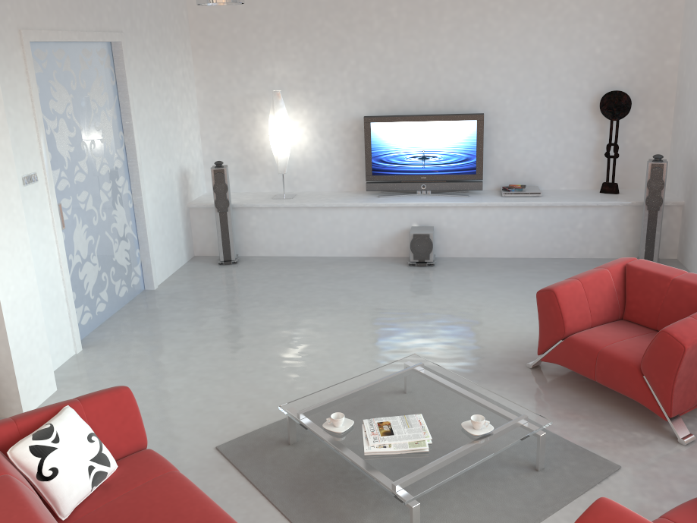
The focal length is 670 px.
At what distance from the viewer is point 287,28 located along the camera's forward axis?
25.4 ft

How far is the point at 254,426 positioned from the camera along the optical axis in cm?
441

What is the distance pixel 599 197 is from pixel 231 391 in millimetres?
4670

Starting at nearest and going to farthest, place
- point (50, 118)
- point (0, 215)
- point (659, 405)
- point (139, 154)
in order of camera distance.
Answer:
point (659, 405) < point (0, 215) < point (50, 118) < point (139, 154)

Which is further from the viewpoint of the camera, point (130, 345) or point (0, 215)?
point (130, 345)

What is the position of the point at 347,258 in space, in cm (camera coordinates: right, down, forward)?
(-1, -4, 778)

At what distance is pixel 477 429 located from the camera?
371 cm

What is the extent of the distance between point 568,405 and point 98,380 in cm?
342

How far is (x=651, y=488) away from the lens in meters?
3.64

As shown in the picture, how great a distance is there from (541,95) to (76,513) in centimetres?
637

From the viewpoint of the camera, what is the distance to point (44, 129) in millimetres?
5110

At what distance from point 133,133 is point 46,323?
7.18 ft

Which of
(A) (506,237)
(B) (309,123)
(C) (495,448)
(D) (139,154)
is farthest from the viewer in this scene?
(B) (309,123)

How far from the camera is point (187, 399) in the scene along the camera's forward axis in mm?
4791

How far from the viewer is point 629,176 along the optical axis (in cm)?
767

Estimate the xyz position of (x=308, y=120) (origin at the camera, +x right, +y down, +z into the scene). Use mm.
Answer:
(-481, -1689, 8029)

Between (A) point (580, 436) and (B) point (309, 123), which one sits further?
(B) point (309, 123)

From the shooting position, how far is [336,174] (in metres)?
8.18

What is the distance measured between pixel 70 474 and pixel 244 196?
536 cm

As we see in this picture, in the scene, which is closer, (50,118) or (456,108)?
(50,118)

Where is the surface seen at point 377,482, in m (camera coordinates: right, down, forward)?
(0.14, 1.09, 3.33)

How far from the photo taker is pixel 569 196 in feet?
24.6

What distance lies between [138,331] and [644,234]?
5107 millimetres
